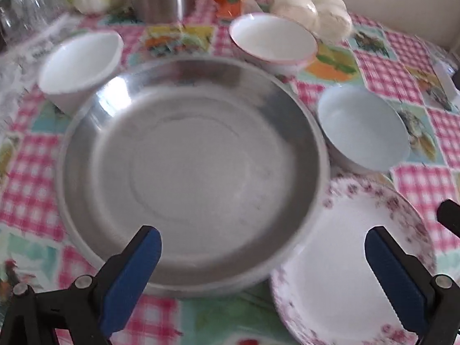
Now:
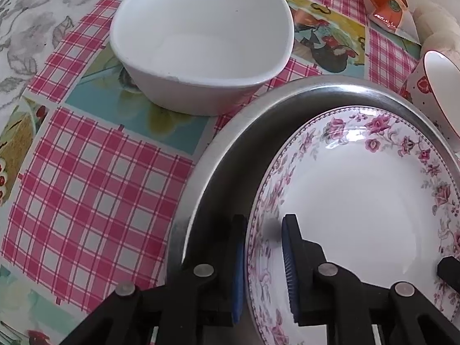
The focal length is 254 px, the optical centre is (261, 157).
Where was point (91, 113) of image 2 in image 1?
[42, 131]
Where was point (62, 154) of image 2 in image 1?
[28, 155]
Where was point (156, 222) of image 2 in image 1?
hidden
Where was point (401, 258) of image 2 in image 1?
[218, 155]
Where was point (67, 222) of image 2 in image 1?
[31, 187]
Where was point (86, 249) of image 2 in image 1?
[39, 197]
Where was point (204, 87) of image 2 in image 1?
[75, 91]
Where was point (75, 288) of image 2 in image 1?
[33, 221]
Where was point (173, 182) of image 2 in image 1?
hidden
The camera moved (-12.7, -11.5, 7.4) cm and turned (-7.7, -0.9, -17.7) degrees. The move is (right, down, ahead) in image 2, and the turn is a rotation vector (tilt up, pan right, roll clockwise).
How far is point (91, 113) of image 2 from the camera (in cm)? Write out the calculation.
In image 1: (42, 131)
Lens distortion: too large to triangulate
Estimated depth ≈ 15.1 cm
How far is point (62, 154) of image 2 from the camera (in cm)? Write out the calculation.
In image 1: (28, 155)
Lens distortion: too large to triangulate
Estimated depth ≈ 13.6 cm
